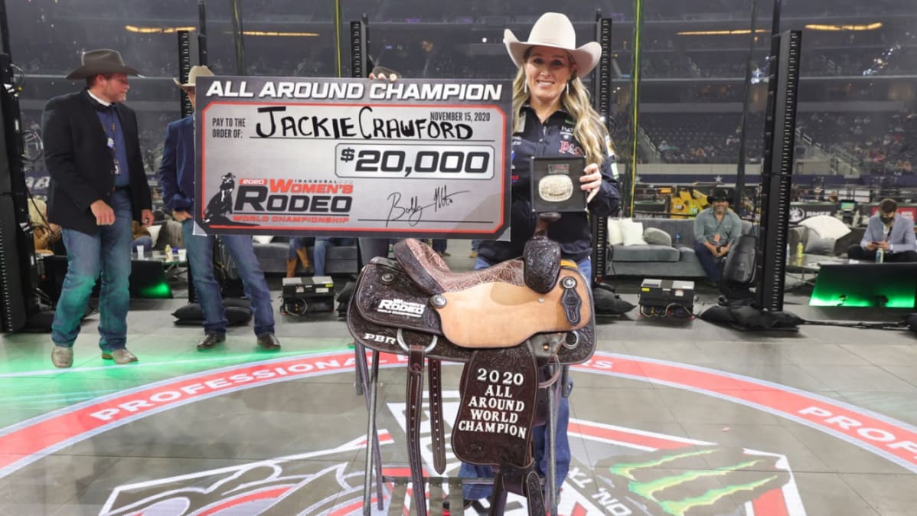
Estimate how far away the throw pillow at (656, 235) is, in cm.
680.5
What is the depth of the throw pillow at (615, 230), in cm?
678.5
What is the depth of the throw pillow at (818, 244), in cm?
682.4
